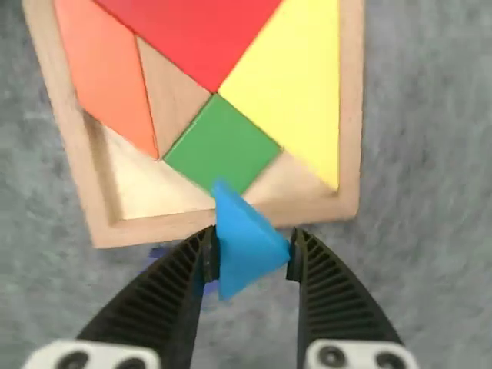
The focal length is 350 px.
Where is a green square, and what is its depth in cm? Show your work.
Pixel: (221, 146)
Opposite edges: (189, 126), (254, 178)
Size in the image = sqrt((254 - 189)^2 + (178 - 126)^2) = 83 px
Actual size: about 3.7 cm
Depth = focal length * actual size / size in the image = 350 * 3.7 / 83 = 15.6 cm
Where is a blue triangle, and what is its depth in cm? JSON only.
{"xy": [254, 249], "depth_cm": 12.3}
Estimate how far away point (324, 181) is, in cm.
16.3
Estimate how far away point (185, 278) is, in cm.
10.2
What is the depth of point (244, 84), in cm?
14.2
